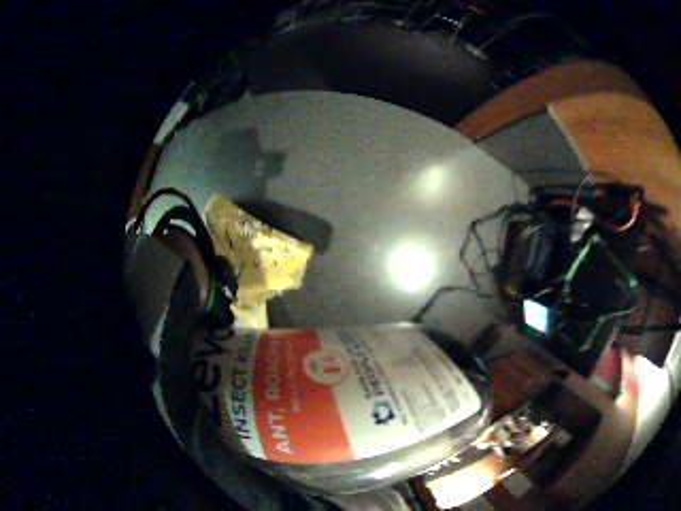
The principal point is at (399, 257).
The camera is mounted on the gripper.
Q1. I'm checking: the surface at (333, 260) further than 70cm from the camera?
A1. no

Q2. How much distance separates the camera from the surface at (373, 211)?
A2. ~31.6cm

Q3. Distance of the surface at (313, 165) from the lens?
A3. ~26.8cm

Q4. Figure out whether the surface at (411, 231) or the surface at (303, 231) is nearer the camera.
A4. the surface at (303, 231)

Q5. Distance of the surface at (260, 213) relative to the surface at (411, 231)?
A5. ~30.2cm

Q6. Estimate depth: the surface at (320, 139).
A6. ~25.9cm

